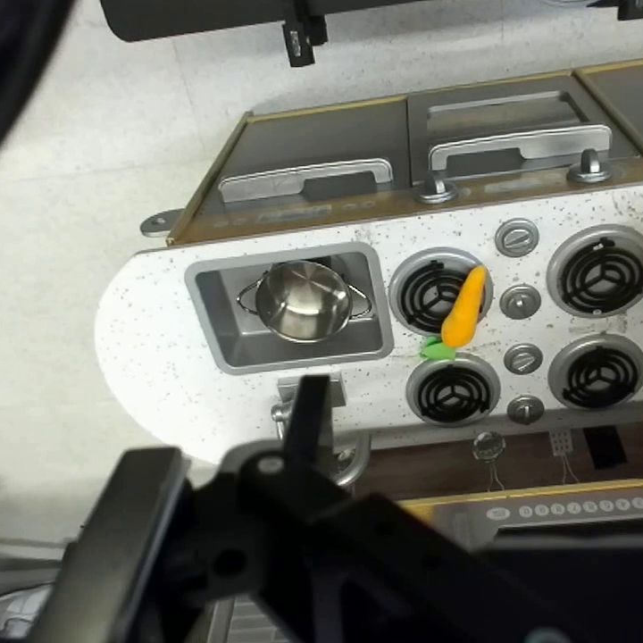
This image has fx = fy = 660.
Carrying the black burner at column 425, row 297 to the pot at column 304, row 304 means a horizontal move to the left in the frame.
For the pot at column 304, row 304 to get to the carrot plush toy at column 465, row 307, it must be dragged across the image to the right.
